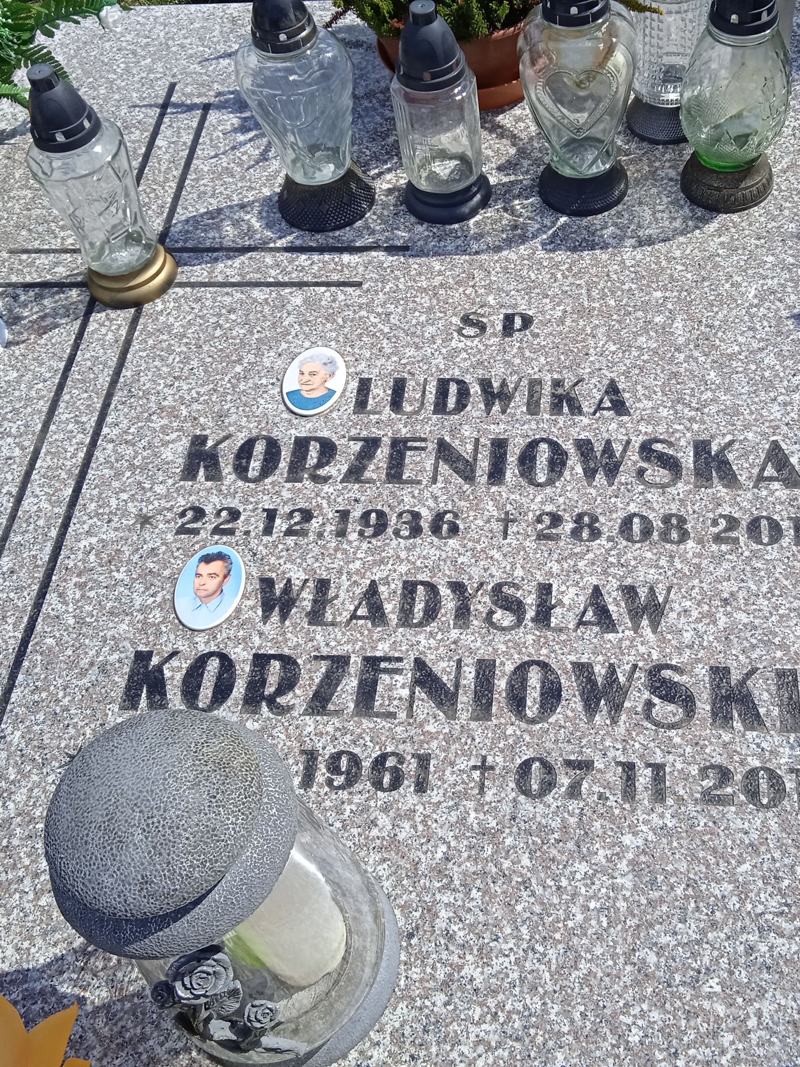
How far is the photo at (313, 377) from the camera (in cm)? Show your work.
Opposite edges: (314, 348), (313, 415)
Actual size ≈ 6.6 cm
Apparent size = √((314 − 313)² + (415 − 348)²) = 67 px
Focal length ≈ 1150 px
Distance from the camera = focal length × actual size ÷ apparent size = 1150 × 6.6 ÷ 67 = 113.3 cm
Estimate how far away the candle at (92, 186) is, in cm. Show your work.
Opposite edges: (32, 66), (148, 302)
Actual size ≈ 25.6 cm
Apparent size = √((148 − 32)² + (302 − 66)²) = 263 px
Distance from the camera = focal length × actual size ÷ apparent size = 1150 × 25.6 ÷ 263 = 111.9 cm
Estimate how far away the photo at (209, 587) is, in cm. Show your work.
Opposite edges: (211, 545), (210, 627)
Actual size ≈ 7.0 cm
Apparent size = √((211 − 210)² + (627 − 545)²) = 82 px
Distance from the camera = focal length × actual size ÷ apparent size = 1150 × 7.0 ÷ 82 = 98.2 cm
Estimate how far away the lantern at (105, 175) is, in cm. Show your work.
Opposite edges: (35, 65), (151, 301)
Actual size ≈ 25.6 cm
Apparent size = √((151 − 35)² + (301 − 65)²) = 263 px
Distance from the camera = focal length × actual size ÷ apparent size = 1150 × 25.6 ÷ 263 = 111.9 cm
